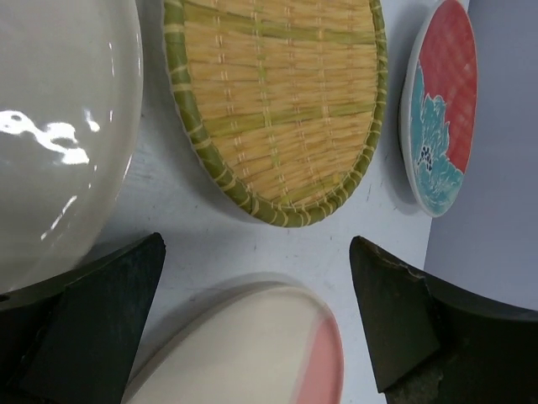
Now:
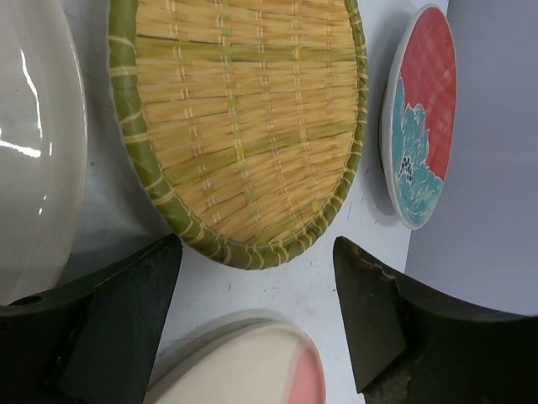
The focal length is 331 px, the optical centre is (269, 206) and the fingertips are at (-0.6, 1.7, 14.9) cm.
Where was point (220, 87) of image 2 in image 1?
[252, 57]
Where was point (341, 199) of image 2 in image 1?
[361, 174]
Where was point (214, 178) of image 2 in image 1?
[245, 137]
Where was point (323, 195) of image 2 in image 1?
[343, 169]
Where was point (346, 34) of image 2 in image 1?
[367, 19]
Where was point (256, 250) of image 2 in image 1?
[281, 209]
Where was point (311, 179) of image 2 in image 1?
[332, 153]
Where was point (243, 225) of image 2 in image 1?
[269, 185]
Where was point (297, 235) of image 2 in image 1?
[318, 202]
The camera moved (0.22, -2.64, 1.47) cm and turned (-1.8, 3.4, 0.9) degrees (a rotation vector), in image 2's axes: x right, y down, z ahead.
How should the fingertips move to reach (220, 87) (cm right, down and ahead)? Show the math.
Match in image 1: (252, 57)
Lens distortion: small
With the camera's turn undone = (252, 57) rotated by (1.8, -3.4, -0.9) degrees = (229, 44)
Shift in y = 44 − 87 = -43 px
Pixels from centre = 44 − 206 = -162 px
Depth = (focal length × move down − pixels from centre × move ahead) / shift = (331 × (-2.64) − (-162) × 1.47) / (-43) = (-873.84 − (-238.14)) / (-43) = -635.7 / (-43) = 14.8 cm
Right of the camera = (x − centre x) × depth / focal length = (220 − 269) × 14.8 / 331 = -2.2 cm
Down from the camera = (y − centre y) × depth / focal length = (87 − 206) × 14.8 / 331 = -5.3 cm
From the fingertips = (right, down, depth) − fingertips = (-2.2, -5.3, 14.8) − (-0.6, 1.7, 14.9) = (-1.6, -7.0, -0.1) cm
If I closed now, would that point be between the fingertips? no
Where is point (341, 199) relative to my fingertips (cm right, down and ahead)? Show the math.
Match in image 1: (361, 174)
Lens distortion: small
With the camera's turn undone = (361, 174) rotated by (1.8, -3.4, -0.9) degrees = (340, 163)
Shift in y = 163 − 199 = -36 px
Pixels from centre = 163 − 206 = -43 px
Depth = (focal length × move down − pixels from centre × move ahead) / shift = (331 × (-2.64) − (-43) × 1.47) / (-36) = (-873.84 − (-63.21)) / (-36) = -810.63 / (-36) = 22.5 cm
Right of the camera = (x − centre x) × depth / focal length = (341 − 269) × 22.5 / 331 = 4.9 cm
Down from the camera = (y − centre y) × depth / focal length = (199 − 206) × 22.5 / 331 = -0.5 cm
From the fingertips = (right, down, depth) − fingertips = (4.9, -0.5, 22.5) − (-0.6, 1.7, 14.9) = (5.5, -2.2, 7.6) cm
If I closed now, would that point be between the fingertips? no
